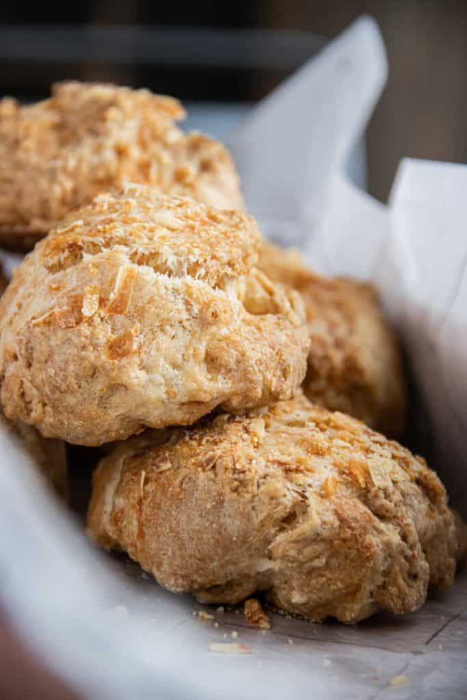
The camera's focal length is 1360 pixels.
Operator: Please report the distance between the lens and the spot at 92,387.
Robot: 27.8 centimeters, roughly.
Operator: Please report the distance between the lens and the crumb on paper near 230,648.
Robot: 26.8 centimeters, roughly.
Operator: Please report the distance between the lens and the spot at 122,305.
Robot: 28.0 centimeters, roughly.
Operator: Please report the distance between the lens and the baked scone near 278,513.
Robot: 27.9 centimeters, roughly.
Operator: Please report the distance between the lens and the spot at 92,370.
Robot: 27.6 centimeters, roughly.
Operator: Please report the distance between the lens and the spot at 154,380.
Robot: 27.8 centimeters, roughly.
